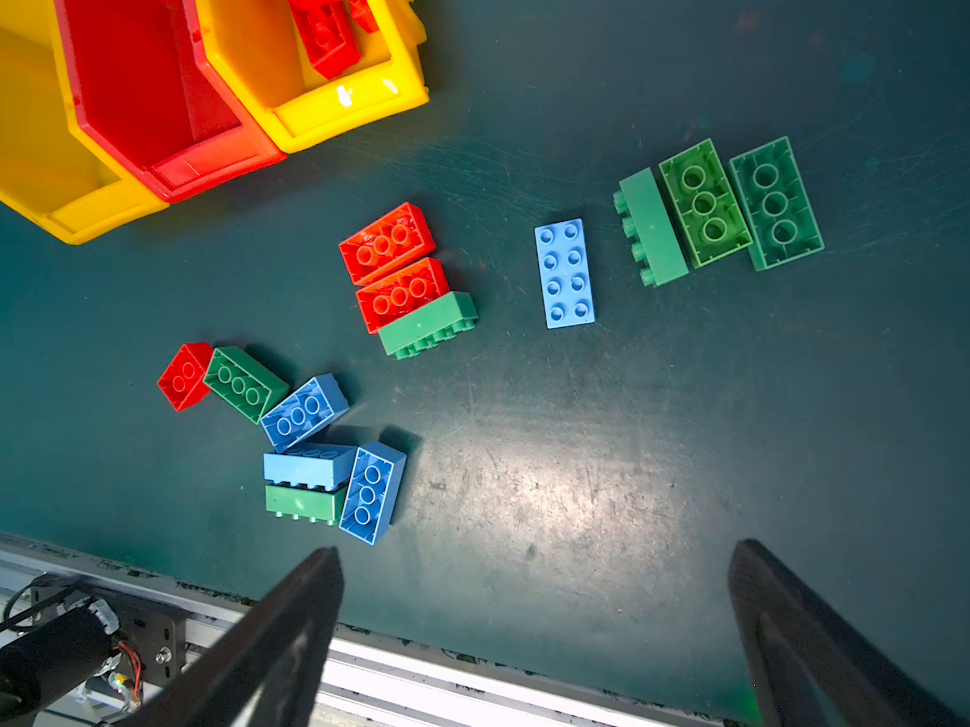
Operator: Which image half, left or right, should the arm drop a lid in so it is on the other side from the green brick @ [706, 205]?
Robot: Left.
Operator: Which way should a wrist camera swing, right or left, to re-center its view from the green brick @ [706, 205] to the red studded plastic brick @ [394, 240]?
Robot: Left.
